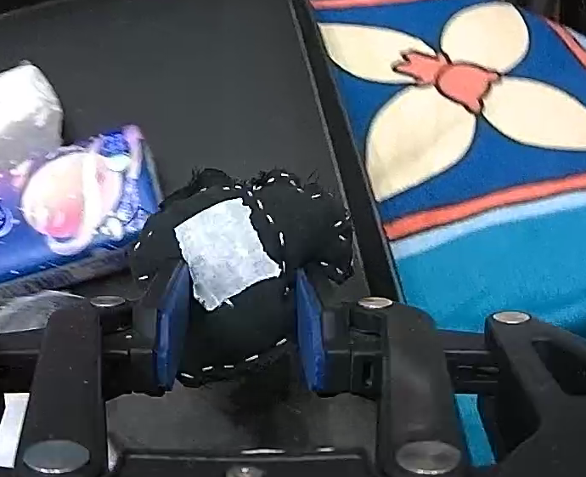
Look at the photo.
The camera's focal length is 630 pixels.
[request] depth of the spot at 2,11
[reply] 31.8 centimetres.
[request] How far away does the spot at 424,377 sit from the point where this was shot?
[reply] 8.0 centimetres.
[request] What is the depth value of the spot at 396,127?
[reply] 25.1 centimetres.
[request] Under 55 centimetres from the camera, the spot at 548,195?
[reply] Yes.
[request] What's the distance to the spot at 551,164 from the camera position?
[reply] 23.4 centimetres.
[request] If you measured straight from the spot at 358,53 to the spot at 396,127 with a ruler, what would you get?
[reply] 4.6 centimetres.
